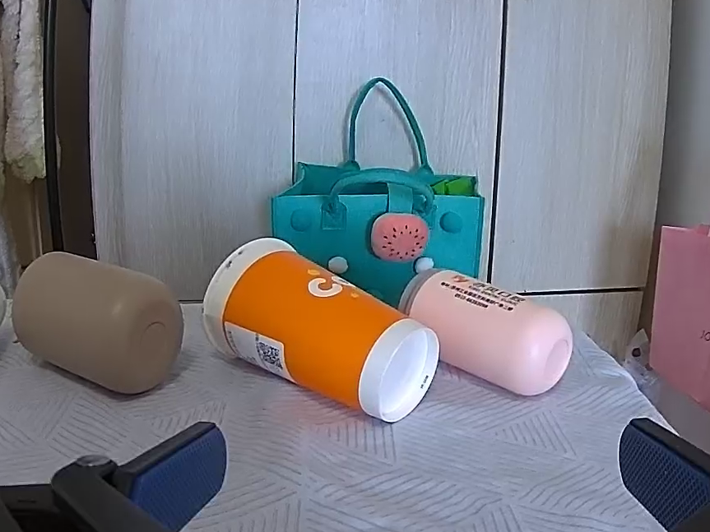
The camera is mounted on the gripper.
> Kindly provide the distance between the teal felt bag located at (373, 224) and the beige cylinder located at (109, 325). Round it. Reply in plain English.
The teal felt bag located at (373, 224) and the beige cylinder located at (109, 325) are 20 in apart.
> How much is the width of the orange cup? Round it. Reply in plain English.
The width across the orange cup works out to 3 in.
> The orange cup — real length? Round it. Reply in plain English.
Lengthwise, the orange cup comes in at around 6 in.
